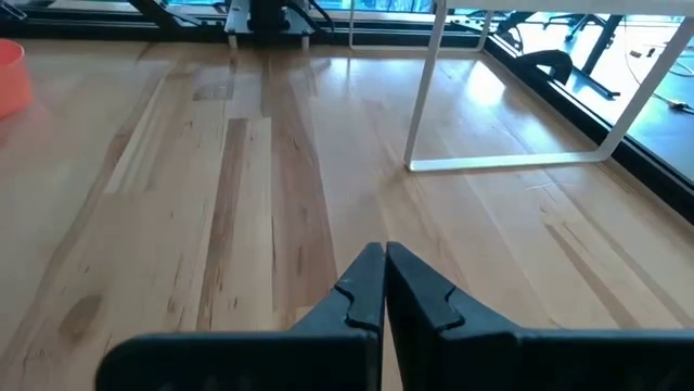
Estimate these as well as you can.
[request] Given pixel <150, 166> and pixel <591, 30>, return the one farther from the camera. Answer in a sentence.
[reply] It would be pixel <591, 30>.
[request] how far away is pixel <650, 181> from the camera in this shot
[cm] Answer in a sentence.
[reply] I'd say 34.5 centimetres.
[request] depth from camera for pixel <413, 189>
[cm] Tell me briefly.
[reply] 31.6 centimetres.
[request] How far would I have to move to get from pixel <205, 24> to pixel <591, 30> in a straight line in cm? Tell me briefly.
[reply] Close to 372.8 centimetres.
[request] For this image, determine the depth of pixel <205, 24>. [cm] Answer in a sentence.
[reply] I'd say 51.6 centimetres.
[request] So how far is pixel <381, 256> from pixel <413, 189> in cm? Tell me briefly.
[reply] About 22.8 centimetres, straight-line.
[request] Would you say pixel <381, 256> sits under 19 centimetres away from the camera? (Y/N)
[reply] Y.
